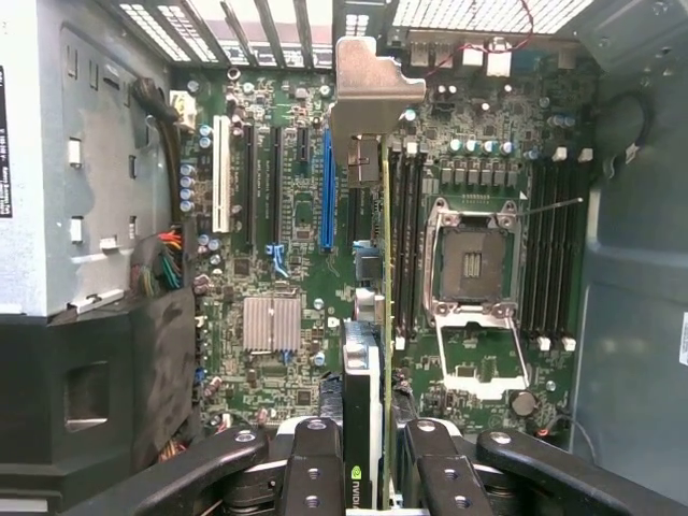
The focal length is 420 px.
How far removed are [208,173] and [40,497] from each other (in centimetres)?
22.4

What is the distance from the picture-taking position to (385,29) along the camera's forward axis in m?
0.283

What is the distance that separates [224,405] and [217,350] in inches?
1.84

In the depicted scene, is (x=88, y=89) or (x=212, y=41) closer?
(x=88, y=89)

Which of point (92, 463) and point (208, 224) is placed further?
point (208, 224)

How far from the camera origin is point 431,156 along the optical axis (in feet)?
1.078

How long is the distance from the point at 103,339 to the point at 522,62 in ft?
1.102

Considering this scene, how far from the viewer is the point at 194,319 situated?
314mm

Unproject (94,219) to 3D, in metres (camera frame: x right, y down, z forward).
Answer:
(-0.134, -0.023, 0.227)

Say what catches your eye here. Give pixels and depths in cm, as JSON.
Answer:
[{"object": "finned silver heat sink", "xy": [271, 324], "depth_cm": 33.5}, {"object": "motherboard", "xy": [280, 248], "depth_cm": 32.7}]

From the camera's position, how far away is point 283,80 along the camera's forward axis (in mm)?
322

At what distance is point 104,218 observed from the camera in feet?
0.780

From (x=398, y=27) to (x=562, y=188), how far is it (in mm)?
176

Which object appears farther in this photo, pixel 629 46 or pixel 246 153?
pixel 246 153

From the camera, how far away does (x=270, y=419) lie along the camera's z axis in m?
0.348

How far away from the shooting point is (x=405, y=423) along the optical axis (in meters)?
0.116

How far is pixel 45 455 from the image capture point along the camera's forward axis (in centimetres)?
19.6

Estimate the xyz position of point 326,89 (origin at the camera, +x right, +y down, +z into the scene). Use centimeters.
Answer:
(-1.3, -13.2, 32.2)
